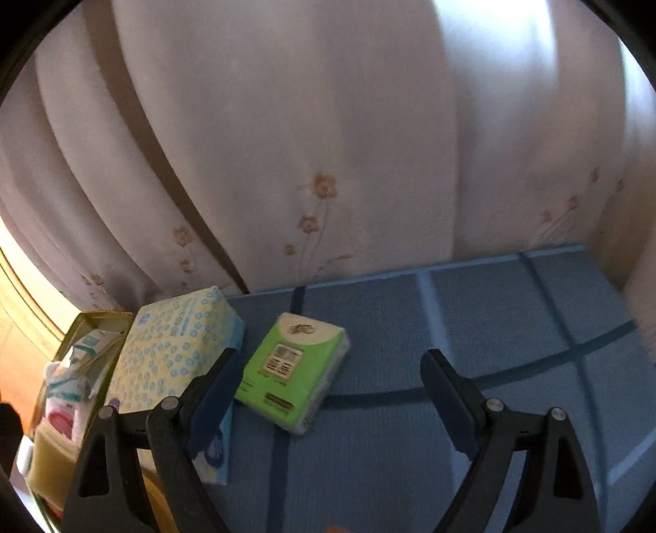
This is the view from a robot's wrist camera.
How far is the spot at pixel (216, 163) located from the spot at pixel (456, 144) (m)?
~0.142 m

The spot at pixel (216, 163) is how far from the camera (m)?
~0.131 m

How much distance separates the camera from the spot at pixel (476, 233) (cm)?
~16.9 cm

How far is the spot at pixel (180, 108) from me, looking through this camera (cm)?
~9.9 cm

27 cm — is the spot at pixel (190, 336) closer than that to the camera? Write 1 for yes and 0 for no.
1

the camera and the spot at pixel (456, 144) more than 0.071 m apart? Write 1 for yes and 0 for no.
1

